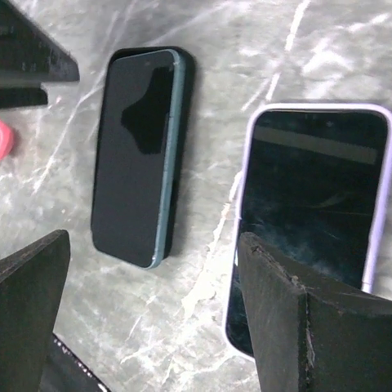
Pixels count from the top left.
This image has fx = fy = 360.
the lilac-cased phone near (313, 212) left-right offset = right by 8.3 centimetres
